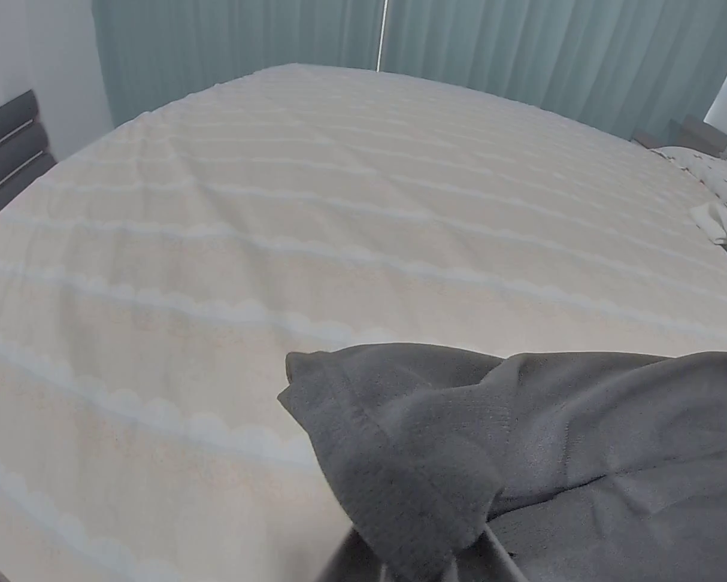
the spot at (279, 262) depth value (metres): 0.235
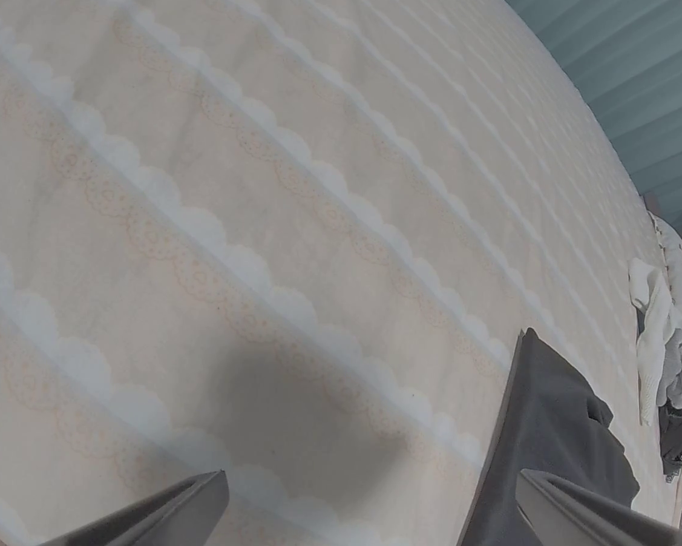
the spot at (471, 134) depth value (metres): 0.290
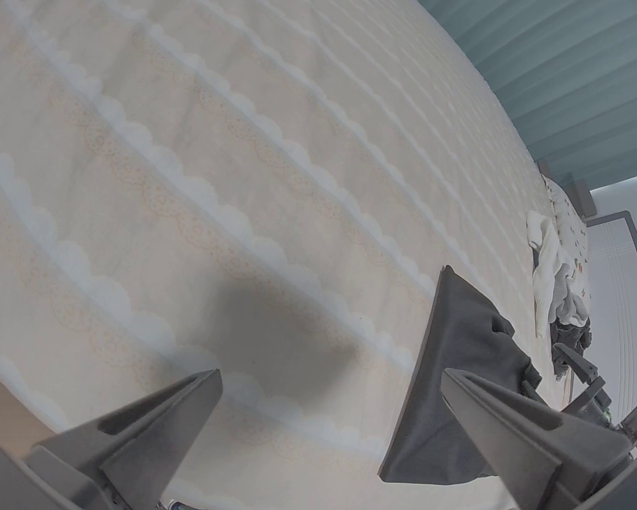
the spot at (401, 251) depth value (metres): 0.212
